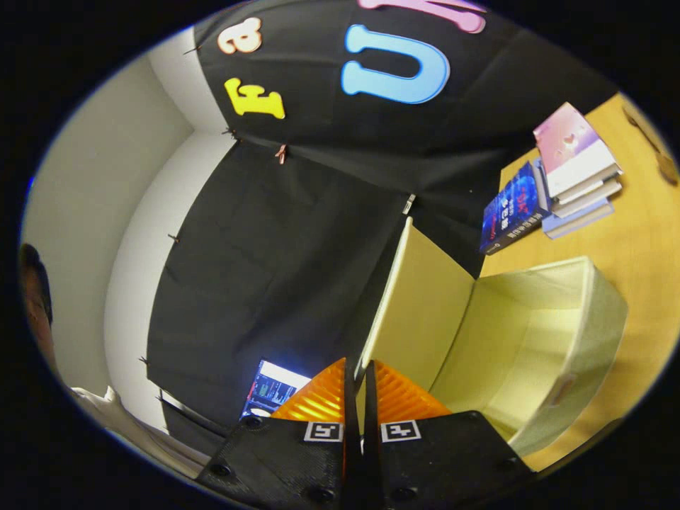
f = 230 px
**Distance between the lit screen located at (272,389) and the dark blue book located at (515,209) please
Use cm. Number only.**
111.5

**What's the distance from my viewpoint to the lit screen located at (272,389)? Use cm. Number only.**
80.6

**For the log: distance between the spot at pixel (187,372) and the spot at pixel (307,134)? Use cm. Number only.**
168.5

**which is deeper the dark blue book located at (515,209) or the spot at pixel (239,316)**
spot at pixel (239,316)

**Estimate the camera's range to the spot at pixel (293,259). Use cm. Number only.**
105.1

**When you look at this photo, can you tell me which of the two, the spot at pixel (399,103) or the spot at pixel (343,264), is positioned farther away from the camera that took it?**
spot at pixel (343,264)

